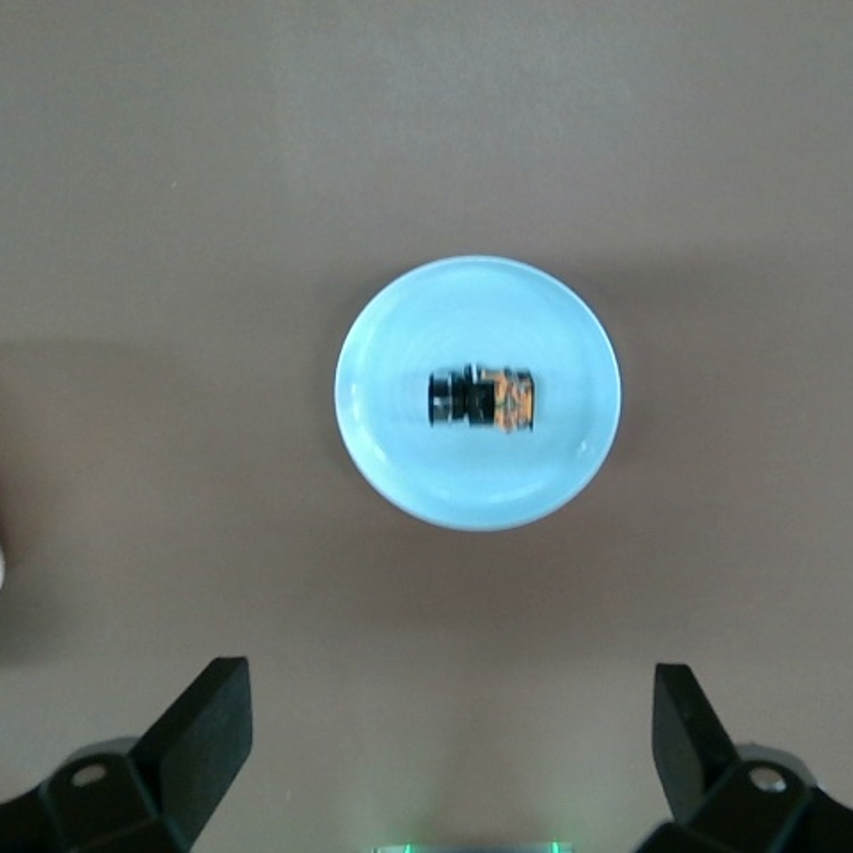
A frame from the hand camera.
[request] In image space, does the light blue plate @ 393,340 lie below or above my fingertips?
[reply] above
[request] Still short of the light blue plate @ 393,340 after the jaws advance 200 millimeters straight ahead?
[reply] yes
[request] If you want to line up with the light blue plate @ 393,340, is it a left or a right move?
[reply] left
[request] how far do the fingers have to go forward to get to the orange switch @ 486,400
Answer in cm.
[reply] around 27.7 centimeters
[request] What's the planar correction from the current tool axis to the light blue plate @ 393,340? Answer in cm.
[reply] left 5.8 centimeters / up 8.4 centimeters
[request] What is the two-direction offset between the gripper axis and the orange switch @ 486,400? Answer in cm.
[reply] right 0.2 centimeters / up 4.6 centimeters
